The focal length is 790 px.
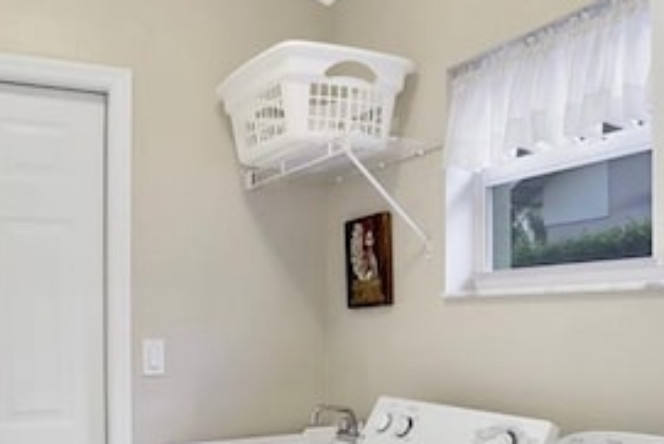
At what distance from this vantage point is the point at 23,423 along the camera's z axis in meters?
2.33

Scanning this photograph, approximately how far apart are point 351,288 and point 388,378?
36 cm

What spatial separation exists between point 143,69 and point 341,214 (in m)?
0.80

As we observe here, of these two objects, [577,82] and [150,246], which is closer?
[577,82]

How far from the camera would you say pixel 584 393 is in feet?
5.74

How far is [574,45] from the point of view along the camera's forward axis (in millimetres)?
1864

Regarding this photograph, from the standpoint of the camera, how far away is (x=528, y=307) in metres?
1.94

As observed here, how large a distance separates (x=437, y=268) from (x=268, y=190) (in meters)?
0.75

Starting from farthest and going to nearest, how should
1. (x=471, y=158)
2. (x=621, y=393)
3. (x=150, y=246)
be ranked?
1. (x=150, y=246)
2. (x=471, y=158)
3. (x=621, y=393)

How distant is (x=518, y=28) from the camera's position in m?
2.04

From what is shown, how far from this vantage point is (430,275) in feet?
7.53

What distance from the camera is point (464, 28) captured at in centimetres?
223

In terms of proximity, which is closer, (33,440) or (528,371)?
(528,371)

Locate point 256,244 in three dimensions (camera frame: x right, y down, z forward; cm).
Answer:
(-26, 8, 271)

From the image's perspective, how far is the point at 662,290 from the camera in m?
1.60

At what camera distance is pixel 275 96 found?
232cm

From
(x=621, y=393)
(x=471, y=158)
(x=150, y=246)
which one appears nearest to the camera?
(x=621, y=393)

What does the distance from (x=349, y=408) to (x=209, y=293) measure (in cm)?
61

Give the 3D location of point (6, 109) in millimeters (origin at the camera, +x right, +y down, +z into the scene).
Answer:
(-983, -331, 2426)

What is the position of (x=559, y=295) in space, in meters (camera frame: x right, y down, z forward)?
(0.53, 0.18, 1.85)

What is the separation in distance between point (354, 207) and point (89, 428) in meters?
1.12

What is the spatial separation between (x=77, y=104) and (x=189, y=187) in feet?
1.40

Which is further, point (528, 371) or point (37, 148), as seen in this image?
point (37, 148)
